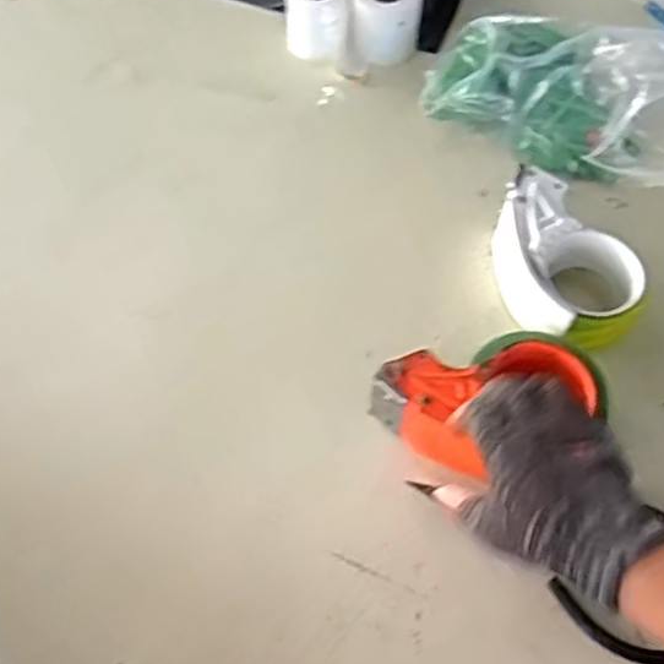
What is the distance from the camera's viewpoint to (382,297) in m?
0.659

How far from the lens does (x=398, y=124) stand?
75.0 cm

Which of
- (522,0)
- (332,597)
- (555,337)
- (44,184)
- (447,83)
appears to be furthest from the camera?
(522,0)

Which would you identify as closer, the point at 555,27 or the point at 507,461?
the point at 507,461

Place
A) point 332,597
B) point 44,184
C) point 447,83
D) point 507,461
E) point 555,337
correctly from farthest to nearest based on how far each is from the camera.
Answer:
point 447,83
point 44,184
point 555,337
point 332,597
point 507,461

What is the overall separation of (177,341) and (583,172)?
393 millimetres

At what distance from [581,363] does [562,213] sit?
132 millimetres

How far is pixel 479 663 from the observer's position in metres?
0.510

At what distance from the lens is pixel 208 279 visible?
652 millimetres

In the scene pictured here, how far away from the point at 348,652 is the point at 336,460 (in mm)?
135

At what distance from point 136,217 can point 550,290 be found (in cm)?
34.0

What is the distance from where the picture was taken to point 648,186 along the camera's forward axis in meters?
0.701

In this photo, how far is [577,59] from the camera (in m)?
0.688

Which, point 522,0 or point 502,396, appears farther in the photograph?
point 522,0

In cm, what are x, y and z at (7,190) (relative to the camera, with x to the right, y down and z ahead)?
(-26.1, -11.4, 65.5)

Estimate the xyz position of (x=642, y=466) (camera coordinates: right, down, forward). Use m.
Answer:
(0.231, 0.100, 0.580)

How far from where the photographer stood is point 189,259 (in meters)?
0.656

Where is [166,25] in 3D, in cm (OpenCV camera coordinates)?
(-16.8, -31.2, 81.7)

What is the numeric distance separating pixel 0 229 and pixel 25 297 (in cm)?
6.0

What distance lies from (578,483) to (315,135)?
1.415 feet

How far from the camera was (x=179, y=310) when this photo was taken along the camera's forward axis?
640 mm

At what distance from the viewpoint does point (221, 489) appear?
586 millimetres

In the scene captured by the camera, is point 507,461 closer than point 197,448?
Yes
